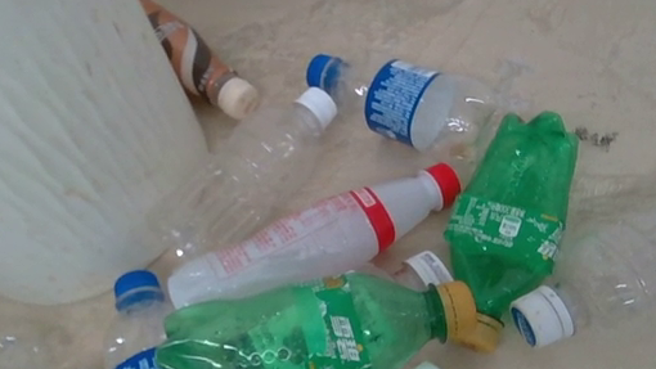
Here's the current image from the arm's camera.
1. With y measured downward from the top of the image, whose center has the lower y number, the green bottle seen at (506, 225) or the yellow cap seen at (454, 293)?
The green bottle.
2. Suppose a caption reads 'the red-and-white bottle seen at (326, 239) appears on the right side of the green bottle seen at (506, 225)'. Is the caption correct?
No.
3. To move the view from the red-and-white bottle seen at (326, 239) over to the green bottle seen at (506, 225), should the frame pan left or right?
Right.
